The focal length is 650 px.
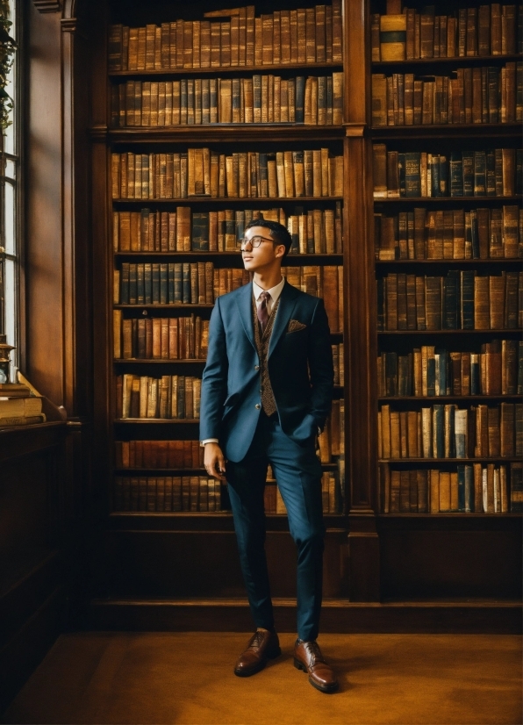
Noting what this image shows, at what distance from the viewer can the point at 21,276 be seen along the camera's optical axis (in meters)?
3.05

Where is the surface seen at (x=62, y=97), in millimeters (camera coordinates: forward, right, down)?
(3027, -926, -1233)

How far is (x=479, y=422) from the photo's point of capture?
3105 millimetres

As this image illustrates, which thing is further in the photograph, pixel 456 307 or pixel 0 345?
pixel 456 307

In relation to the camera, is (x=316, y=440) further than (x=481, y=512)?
No

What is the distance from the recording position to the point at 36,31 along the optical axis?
3.05 m

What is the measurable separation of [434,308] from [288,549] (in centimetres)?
136

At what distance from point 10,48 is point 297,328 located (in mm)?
1634

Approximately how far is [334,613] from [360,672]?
1.43ft

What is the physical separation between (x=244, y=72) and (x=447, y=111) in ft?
3.36

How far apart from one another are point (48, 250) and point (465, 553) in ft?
8.06

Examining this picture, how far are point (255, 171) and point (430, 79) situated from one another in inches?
39.0

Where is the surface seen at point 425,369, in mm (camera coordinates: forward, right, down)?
(3129, 788, 36)

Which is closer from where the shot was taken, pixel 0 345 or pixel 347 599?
pixel 0 345

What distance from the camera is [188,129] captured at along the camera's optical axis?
3.14 metres

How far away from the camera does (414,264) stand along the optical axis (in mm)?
3328

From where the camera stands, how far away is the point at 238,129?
3.12 m

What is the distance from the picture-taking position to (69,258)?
3.04m

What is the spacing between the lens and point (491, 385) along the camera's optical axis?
310 cm

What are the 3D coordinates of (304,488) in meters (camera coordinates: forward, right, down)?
(2.54, 0.17, 0.49)

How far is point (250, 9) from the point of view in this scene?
10.3 ft
